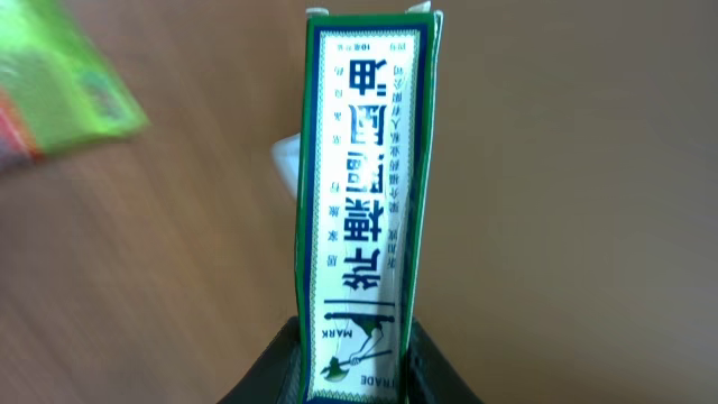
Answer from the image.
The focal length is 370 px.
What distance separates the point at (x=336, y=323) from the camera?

8.0 centimeters.

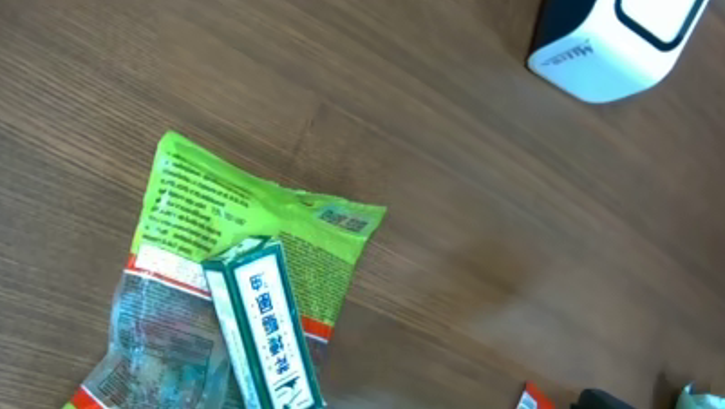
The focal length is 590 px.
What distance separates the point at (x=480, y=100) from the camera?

42.8 centimeters.

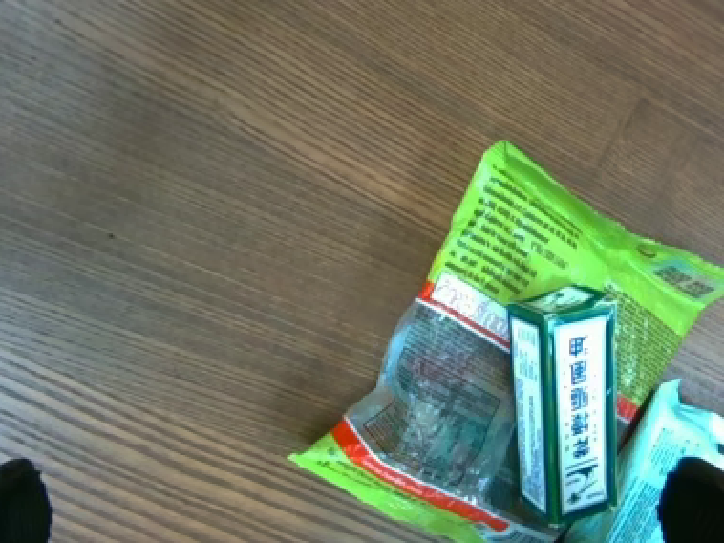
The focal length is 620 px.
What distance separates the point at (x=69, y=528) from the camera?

26.3 centimeters.

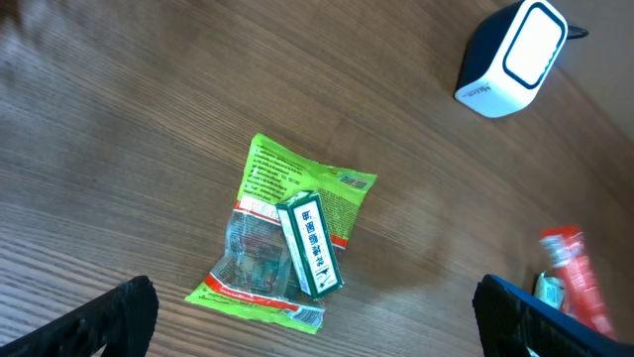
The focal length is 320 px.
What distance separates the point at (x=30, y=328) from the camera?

24.3 centimeters.

